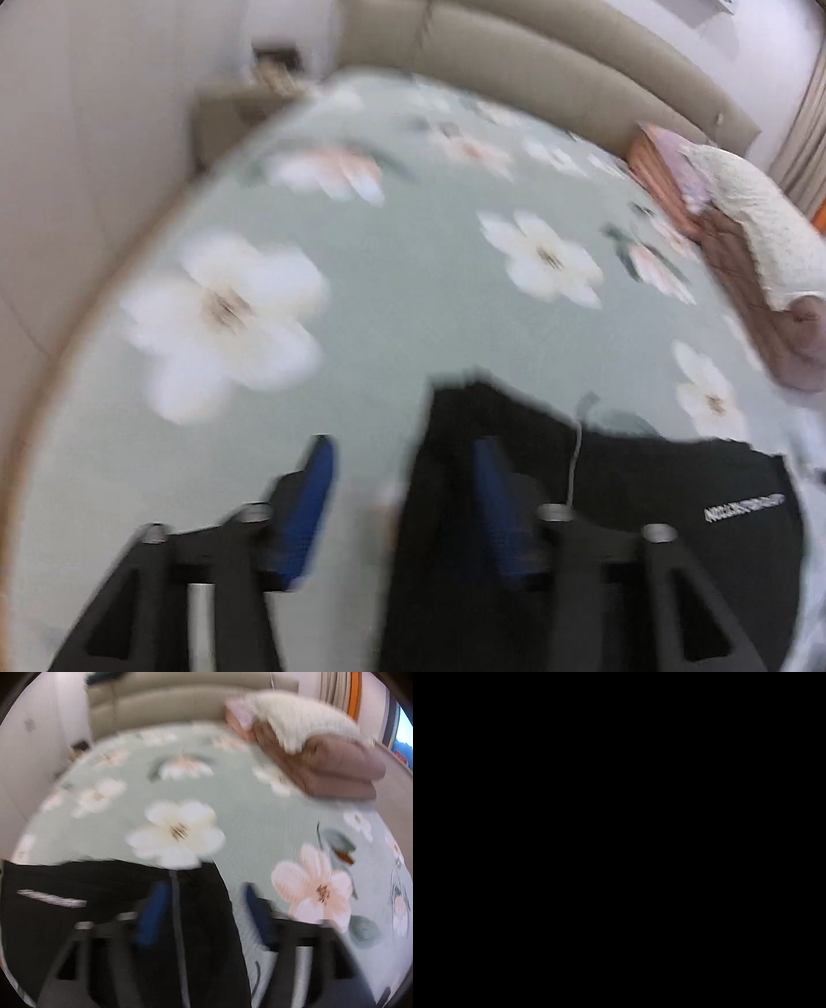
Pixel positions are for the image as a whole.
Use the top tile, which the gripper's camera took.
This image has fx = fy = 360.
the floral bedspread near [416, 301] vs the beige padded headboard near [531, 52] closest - The floral bedspread.
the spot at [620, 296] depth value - 48.3 cm.
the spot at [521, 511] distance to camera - 7.5 cm.
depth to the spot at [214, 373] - 26.1 cm.
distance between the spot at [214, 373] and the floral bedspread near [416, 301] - 20.6 cm.
